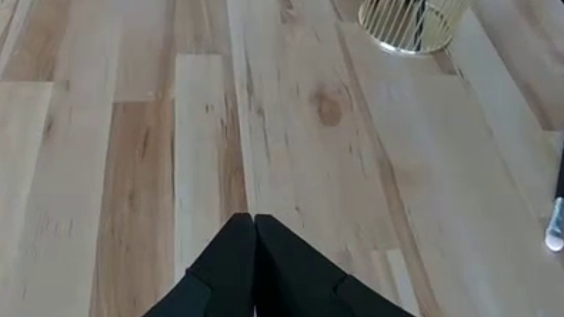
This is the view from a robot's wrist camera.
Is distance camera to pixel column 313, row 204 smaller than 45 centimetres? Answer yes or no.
yes
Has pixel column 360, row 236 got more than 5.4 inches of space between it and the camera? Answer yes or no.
yes
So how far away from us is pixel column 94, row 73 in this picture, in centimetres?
32.6 centimetres
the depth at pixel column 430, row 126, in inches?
13.7 inches
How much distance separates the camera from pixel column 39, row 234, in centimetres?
24.7 centimetres
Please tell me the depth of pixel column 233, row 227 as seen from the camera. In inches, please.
3.8 inches
